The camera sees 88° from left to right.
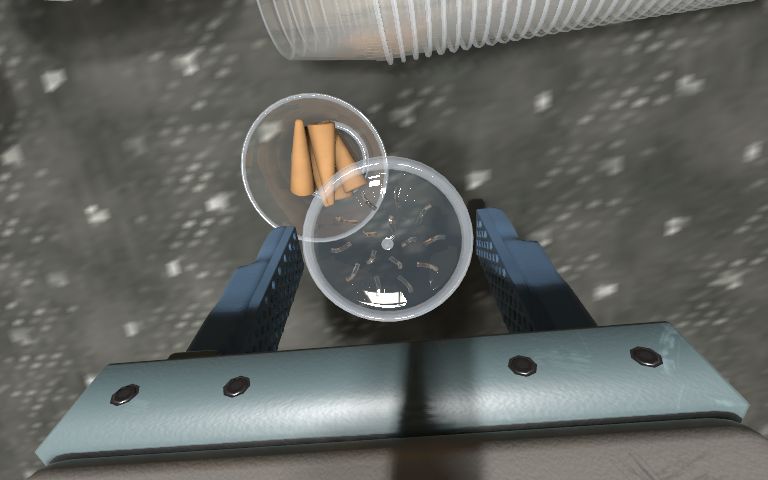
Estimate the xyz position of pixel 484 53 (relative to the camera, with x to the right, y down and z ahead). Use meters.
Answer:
(0.052, -0.097, 0.207)

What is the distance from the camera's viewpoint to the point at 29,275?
0.249m

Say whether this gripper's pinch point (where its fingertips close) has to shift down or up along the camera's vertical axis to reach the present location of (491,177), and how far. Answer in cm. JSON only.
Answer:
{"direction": "up", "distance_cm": 3.5}

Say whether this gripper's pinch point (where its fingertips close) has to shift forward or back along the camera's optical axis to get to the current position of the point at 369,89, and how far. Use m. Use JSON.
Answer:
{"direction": "forward", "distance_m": 0.049}

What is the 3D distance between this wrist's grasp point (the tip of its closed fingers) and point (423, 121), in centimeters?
8.6

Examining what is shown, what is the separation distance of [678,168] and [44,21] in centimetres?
34.9

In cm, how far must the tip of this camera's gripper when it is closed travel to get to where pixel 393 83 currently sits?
9.6

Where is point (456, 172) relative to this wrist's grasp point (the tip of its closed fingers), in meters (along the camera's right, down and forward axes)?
(0.040, -0.037, 0.060)

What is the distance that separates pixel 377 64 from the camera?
20.9 centimetres

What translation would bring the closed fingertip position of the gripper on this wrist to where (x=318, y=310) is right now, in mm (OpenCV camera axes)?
(-43, 45, 87)

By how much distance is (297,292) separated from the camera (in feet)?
0.813

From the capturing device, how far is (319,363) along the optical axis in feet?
0.242

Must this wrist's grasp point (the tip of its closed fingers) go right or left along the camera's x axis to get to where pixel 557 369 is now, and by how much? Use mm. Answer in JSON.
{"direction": "right", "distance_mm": 28}

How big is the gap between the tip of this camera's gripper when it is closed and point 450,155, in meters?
0.082

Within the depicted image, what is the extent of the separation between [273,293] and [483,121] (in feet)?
0.493

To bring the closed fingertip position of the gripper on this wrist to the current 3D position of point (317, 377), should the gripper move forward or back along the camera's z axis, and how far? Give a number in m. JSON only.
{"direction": "back", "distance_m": 0.093}

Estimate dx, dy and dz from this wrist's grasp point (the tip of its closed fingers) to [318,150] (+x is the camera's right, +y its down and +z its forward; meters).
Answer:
(-0.034, -0.044, 0.033)

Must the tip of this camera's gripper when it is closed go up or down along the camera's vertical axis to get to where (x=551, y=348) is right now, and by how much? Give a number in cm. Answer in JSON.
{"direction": "down", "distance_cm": 2.0}

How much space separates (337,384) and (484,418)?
0.025m

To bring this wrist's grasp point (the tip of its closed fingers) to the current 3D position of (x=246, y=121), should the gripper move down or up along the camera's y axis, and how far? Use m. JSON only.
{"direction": "up", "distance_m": 0.065}
